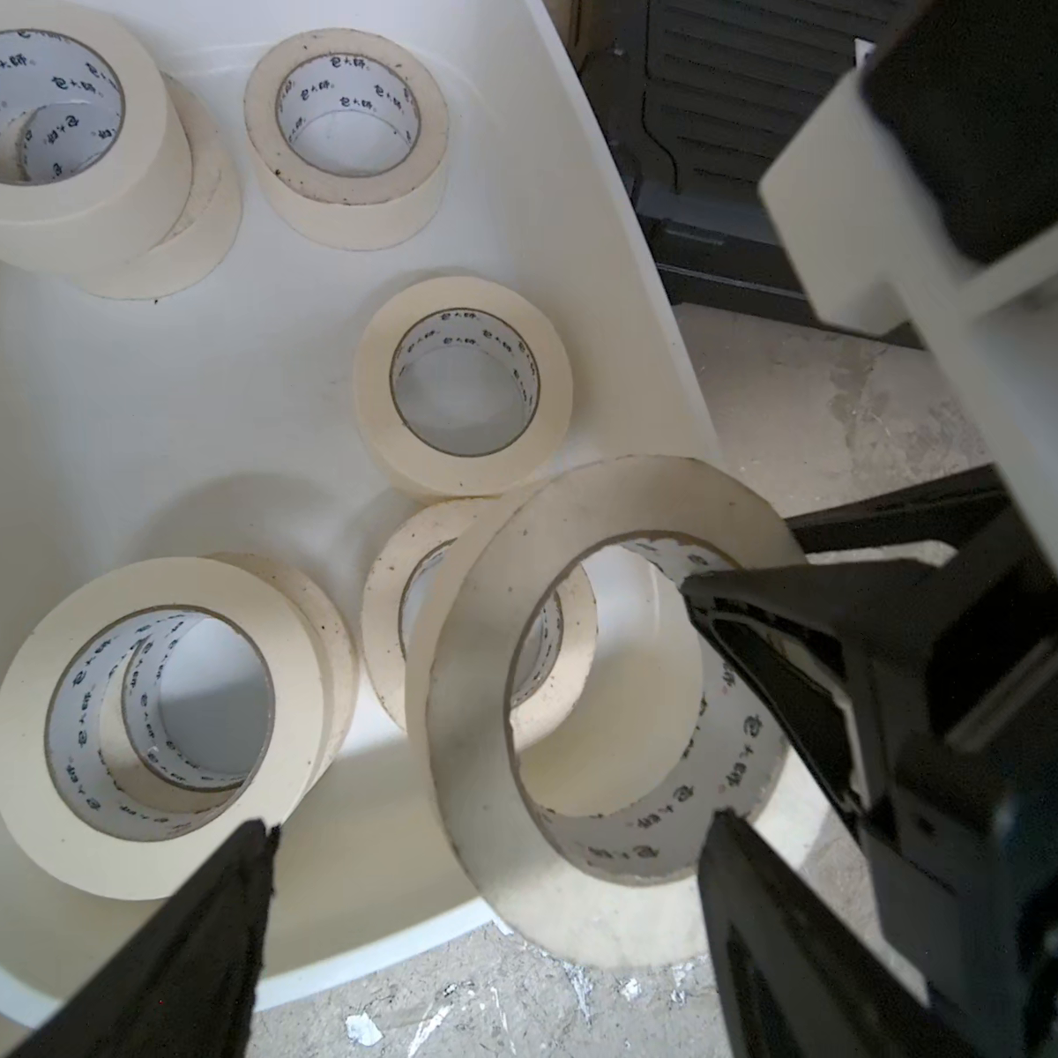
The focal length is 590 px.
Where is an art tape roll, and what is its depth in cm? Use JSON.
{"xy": [345, 108], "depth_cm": 37.8}
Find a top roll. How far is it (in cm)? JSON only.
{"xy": [27, 119], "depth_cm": 30.6}
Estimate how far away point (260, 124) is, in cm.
32.6
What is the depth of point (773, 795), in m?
0.15
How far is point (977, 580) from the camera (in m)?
0.09
